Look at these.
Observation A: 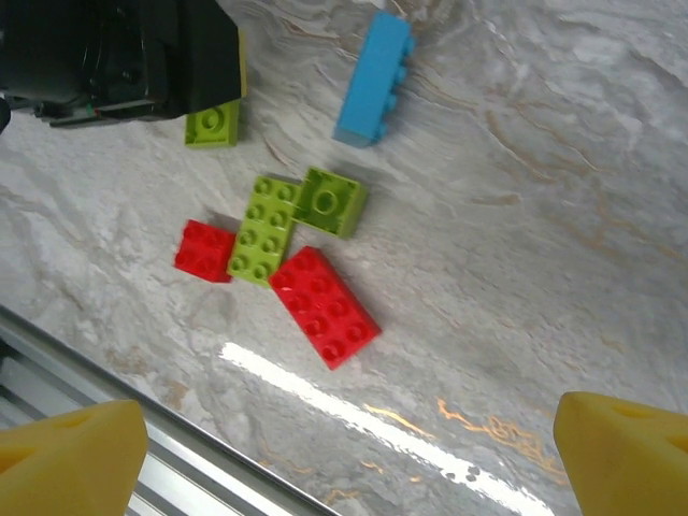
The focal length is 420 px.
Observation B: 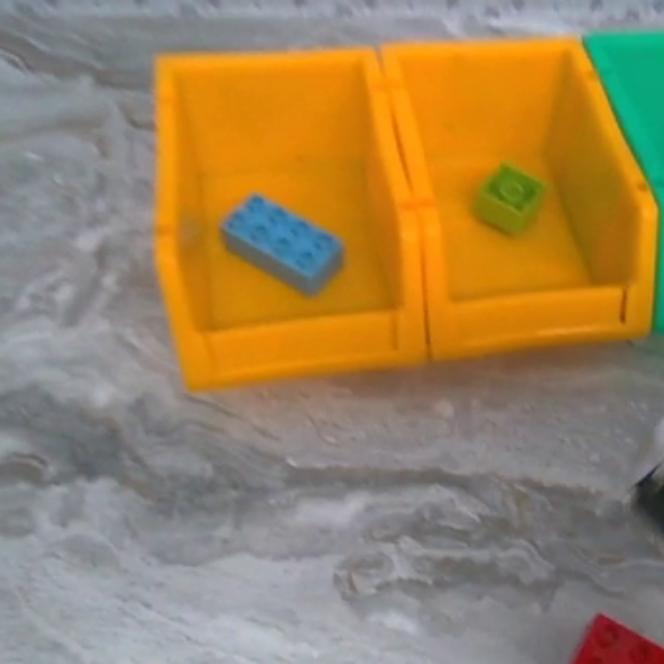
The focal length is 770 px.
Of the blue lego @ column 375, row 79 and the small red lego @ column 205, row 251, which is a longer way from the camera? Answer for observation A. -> The small red lego lies farther out.
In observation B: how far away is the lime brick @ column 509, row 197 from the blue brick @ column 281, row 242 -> Around 0.136 meters.
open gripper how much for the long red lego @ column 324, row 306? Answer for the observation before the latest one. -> My estimate is 0.034 meters.
